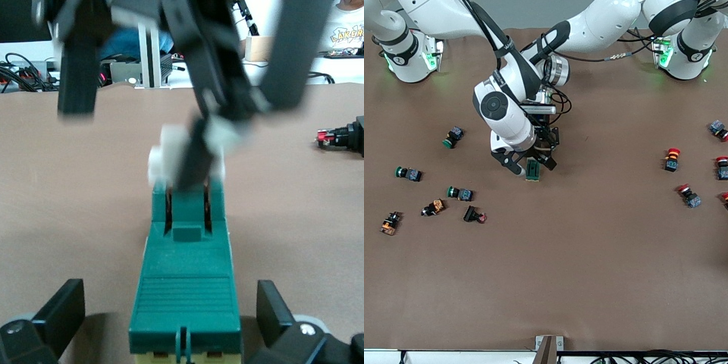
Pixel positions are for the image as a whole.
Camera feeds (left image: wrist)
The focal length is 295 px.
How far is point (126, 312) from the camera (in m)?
0.15
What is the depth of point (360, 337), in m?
0.10
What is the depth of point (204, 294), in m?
0.12
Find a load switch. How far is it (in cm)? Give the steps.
Position in the image: (187, 285)
Endpoints: (141, 269), (233, 269)
Size in the image = 233 − 141 = 92 px
Physical size ≈ 4.2 cm
Distance from the camera = focal length × physical size ÷ size in the image = 295 × 4.2 ÷ 92 = 13.5 cm
